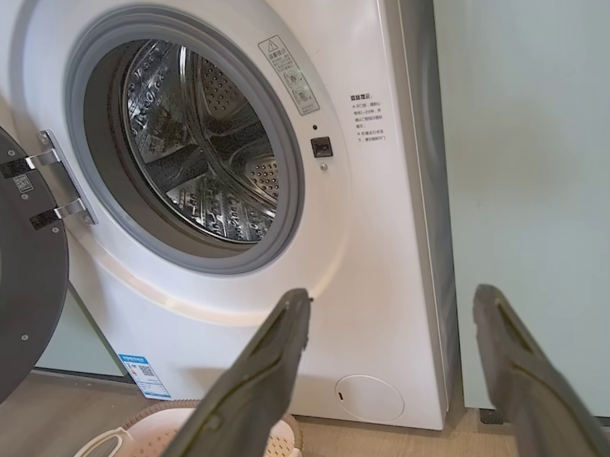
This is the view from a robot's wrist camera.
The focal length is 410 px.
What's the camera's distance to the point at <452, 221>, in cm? 43.1
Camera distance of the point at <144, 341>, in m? 0.769
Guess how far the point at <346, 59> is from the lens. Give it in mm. 391
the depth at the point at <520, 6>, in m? 0.316
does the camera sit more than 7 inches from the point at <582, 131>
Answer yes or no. yes
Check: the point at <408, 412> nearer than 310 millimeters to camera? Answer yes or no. no
